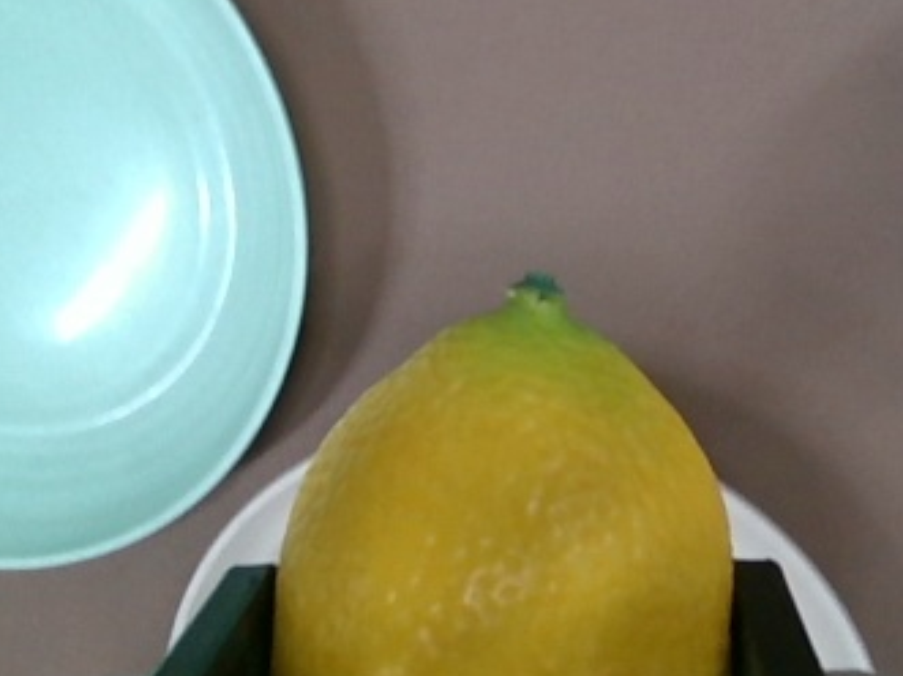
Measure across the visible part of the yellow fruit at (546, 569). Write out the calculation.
Real size ~ 5.5 cm
Opposite edges: (279, 569), (729, 569)
Apparent size = 729 - 279 = 450 px
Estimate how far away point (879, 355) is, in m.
0.26
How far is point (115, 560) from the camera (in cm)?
30.1
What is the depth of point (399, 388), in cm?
13.6
